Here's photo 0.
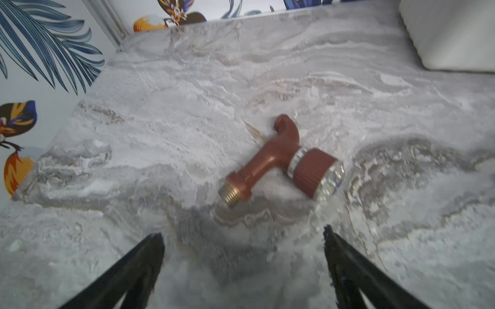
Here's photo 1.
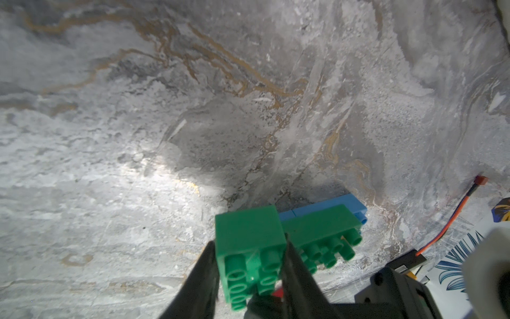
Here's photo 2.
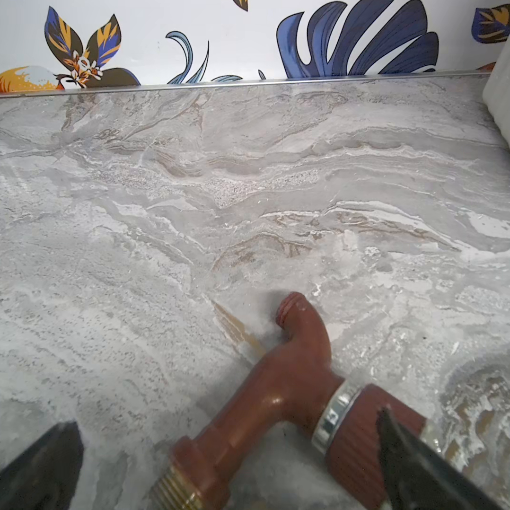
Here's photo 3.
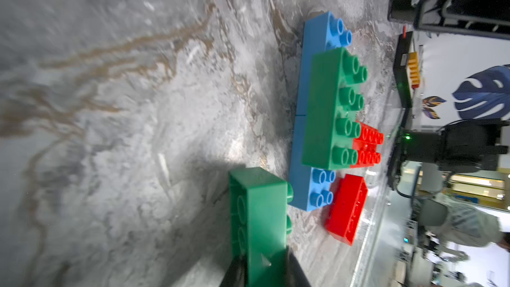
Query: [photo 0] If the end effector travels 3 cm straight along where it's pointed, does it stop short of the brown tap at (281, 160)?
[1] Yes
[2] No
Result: 1
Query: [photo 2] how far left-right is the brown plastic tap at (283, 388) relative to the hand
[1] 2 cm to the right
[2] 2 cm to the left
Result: 1
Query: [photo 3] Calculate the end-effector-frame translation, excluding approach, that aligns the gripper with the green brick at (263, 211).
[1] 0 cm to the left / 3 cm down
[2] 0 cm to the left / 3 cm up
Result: 2
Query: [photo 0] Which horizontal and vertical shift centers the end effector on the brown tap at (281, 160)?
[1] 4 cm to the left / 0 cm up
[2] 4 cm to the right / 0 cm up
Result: 2
